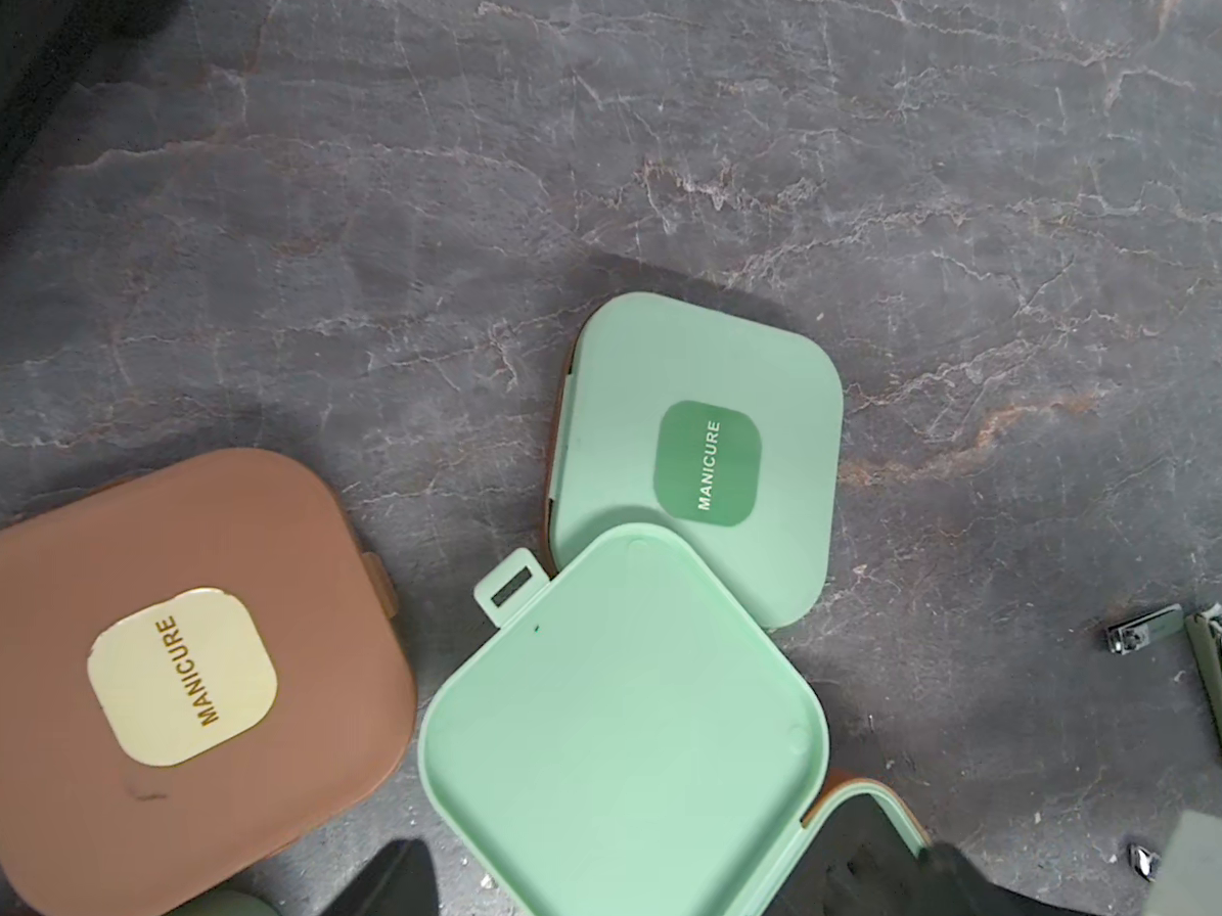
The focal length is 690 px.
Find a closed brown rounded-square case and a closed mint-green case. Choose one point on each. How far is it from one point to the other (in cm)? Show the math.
Closed brown rounded-square case: pixel (156, 689), depth ~ 18.8 cm
Closed mint-green case: pixel (697, 454), depth ~ 24.5 cm
Offset across the image ~ 16.4 cm
Depth offset = 24.5 - 18.8 = 5.7 cm
Distance = sqrt(offset across the image**2 + depth offset**2) = sqrt(16.4**2 + 5.7**2) = 17.4 cm
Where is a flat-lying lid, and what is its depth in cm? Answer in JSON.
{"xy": [624, 752], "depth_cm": 21.6}
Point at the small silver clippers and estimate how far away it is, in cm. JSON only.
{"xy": [1143, 632], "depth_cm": 33.8}
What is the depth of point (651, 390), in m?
0.241
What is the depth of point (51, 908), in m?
0.177
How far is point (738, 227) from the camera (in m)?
0.288
